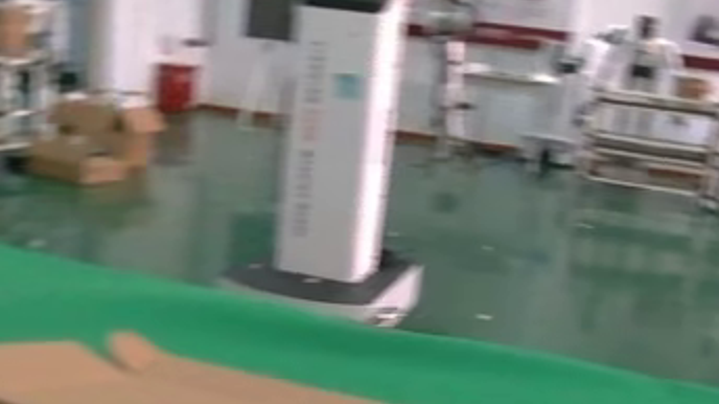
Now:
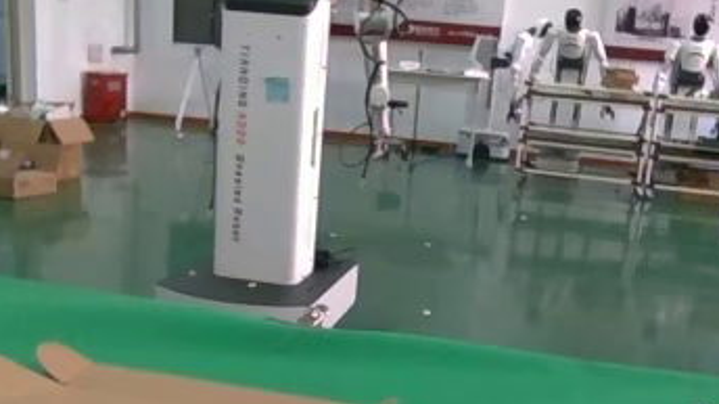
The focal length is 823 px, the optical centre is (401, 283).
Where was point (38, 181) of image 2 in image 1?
[109, 167]
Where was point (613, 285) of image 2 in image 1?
[673, 299]
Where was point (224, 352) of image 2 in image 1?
[295, 350]
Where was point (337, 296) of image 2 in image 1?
[402, 296]
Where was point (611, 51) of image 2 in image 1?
[684, 60]
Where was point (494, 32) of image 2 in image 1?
[564, 37]
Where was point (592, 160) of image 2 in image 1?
[660, 170]
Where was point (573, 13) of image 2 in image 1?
[647, 20]
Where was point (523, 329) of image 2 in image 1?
[582, 340]
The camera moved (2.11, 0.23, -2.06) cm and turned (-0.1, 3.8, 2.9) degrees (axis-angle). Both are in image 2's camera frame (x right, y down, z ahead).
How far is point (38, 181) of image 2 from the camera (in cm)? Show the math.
Match in image 1: (109, 167)
Lens distortion: small
With the camera's turn undone = (109, 167) rotated by (0.1, -3.8, -2.9) degrees = (40, 179)
Disparity in x = 40 - 38 = 2 px, too small to triangulate
Estimated depth ≈ 469.7 cm
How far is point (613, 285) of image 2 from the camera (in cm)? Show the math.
Match in image 1: (673, 299)
Lens distortion: small
With the camera's turn undone = (673, 299) rotated by (0.1, -3.8, -2.9) degrees = (614, 285)
Disparity in x = 614 - 613 = 1 px, too small to triangulate
Estimated depth ≈ 384.5 cm
